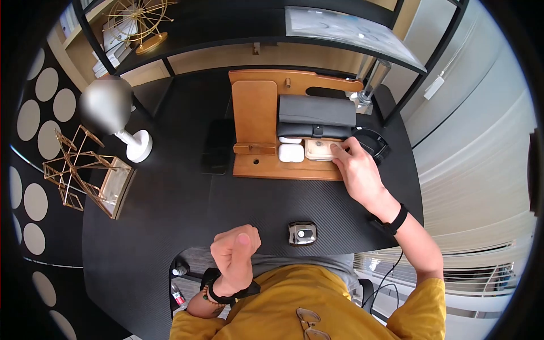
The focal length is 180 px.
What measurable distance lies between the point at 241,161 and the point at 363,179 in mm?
270

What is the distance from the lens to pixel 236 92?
1.026 feet

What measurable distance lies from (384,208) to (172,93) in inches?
28.09

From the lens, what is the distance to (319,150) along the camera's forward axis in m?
0.385

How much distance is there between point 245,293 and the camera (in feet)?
0.936

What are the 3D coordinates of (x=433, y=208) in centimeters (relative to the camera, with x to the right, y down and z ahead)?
(48.4, 11.3, 36.3)

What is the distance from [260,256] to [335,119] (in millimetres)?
494

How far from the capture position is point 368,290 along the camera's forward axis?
0.441 m

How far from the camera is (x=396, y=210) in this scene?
0.926ft

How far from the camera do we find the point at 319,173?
409 mm

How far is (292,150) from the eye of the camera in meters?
0.401

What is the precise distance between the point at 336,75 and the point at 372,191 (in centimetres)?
52.4

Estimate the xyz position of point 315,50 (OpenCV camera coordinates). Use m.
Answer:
(0.160, -0.487, 0.564)

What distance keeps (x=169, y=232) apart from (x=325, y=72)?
2.529ft

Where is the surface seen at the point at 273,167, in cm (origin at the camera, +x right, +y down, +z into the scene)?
(-0.6, -1.1, 40.6)

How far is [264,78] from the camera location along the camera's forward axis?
30.8 centimetres

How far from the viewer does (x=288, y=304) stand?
0.938 feet

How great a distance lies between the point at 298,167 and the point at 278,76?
0.684 feet
